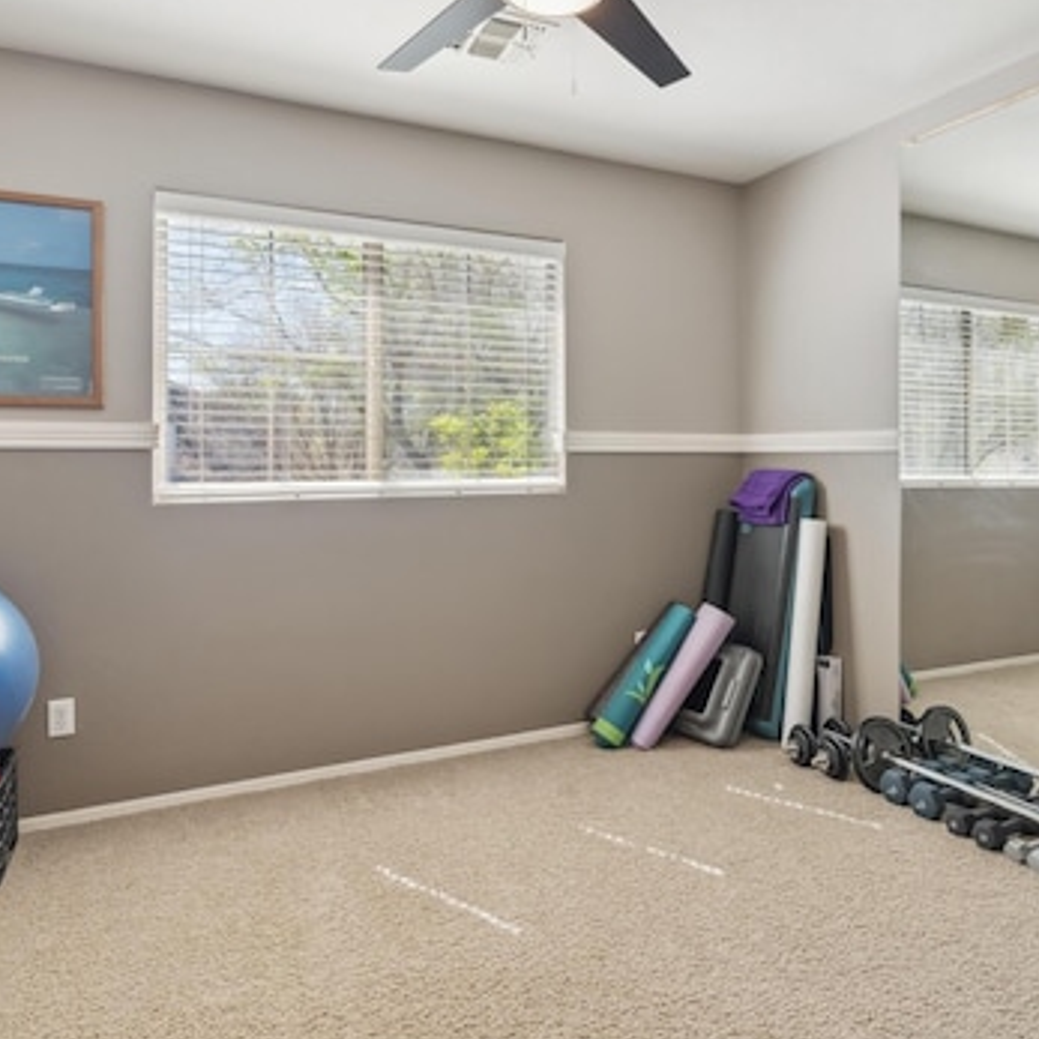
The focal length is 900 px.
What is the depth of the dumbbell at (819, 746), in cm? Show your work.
Endpoints: (785, 748), (852, 748)
Actual span ≈ 26.2 cm
Span in pixels = 852 - 785 = 67 px
Distance = focal length × actual span / span in pixels = 900 × 26.2 / 67 = 351.9 cm
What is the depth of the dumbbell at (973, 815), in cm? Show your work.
Endpoints: (942, 818), (1003, 822)
Actual span ≈ 20.0 cm
Span in pixels = √((1003 - 942)² + (822 - 818)²) = 61 px
Distance = focal length × actual span / span in pixels = 900 × 20.0 / 61 = 295.1 cm
